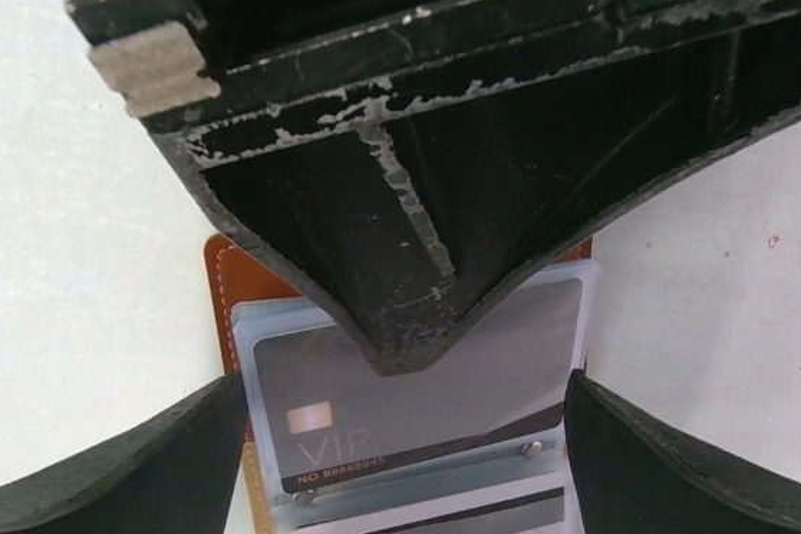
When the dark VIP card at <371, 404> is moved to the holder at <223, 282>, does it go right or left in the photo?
left
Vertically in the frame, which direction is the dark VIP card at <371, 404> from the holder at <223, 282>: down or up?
down
